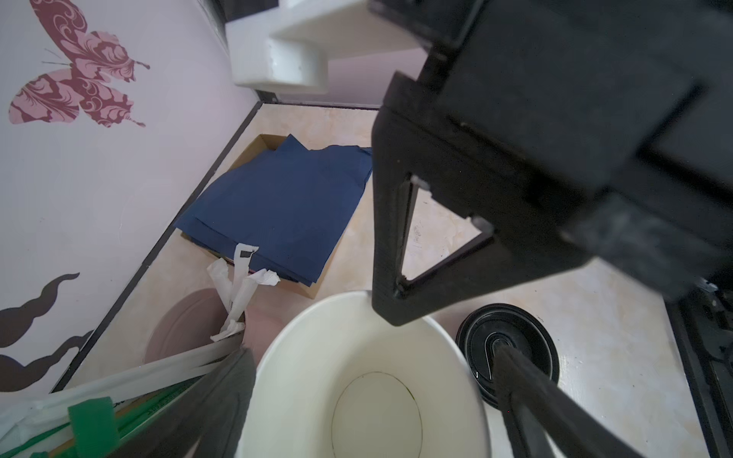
the spot at [394, 127] depth value: 2.8 in
the spot at [366, 298] depth from viewpoint: 5.3 in
lens-to-spot at [255, 105] distance: 26.7 in
